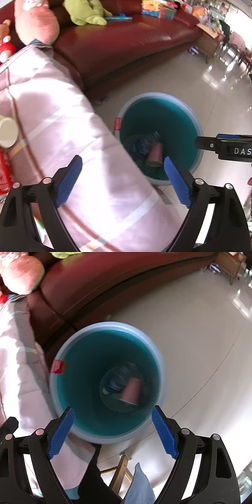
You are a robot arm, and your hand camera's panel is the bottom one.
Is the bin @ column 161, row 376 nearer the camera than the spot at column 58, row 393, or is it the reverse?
The bin @ column 161, row 376 sits closer.
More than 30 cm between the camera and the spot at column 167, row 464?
yes
